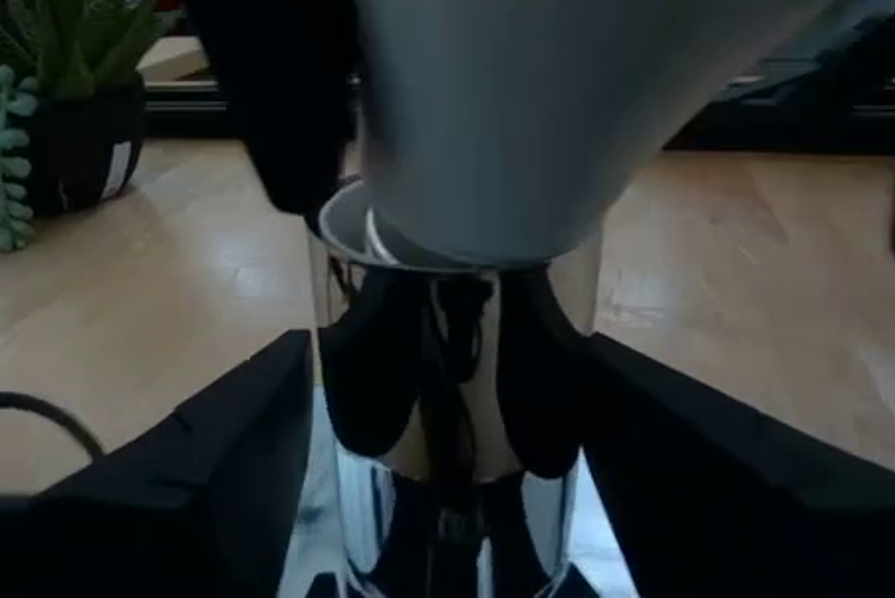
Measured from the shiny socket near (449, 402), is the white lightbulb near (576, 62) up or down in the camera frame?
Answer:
up
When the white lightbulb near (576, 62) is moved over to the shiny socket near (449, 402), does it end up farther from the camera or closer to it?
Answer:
farther
